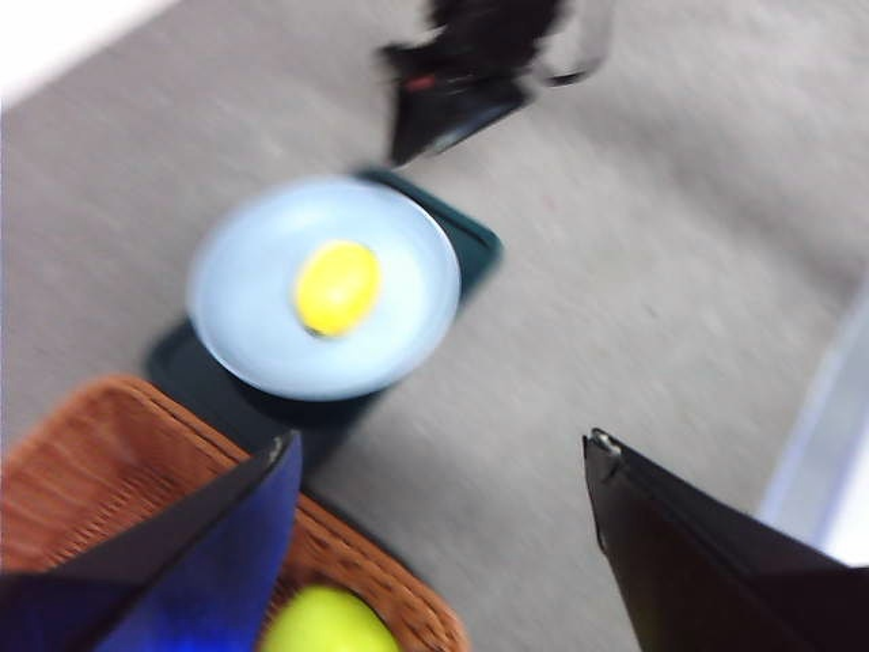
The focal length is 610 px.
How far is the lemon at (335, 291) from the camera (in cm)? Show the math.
Real span ≈ 7.1 cm
Edge pixels: (325, 336), (348, 242)
Span in the image = sqrt((348 - 325)^2 + (336 - 242)^2) = 97 px
Distance = focal length * real span / span in the image = 610 * 7.1 / 97 = 44.6 cm
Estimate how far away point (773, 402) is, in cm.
44.4
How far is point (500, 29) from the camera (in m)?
0.40
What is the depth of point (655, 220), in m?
0.54
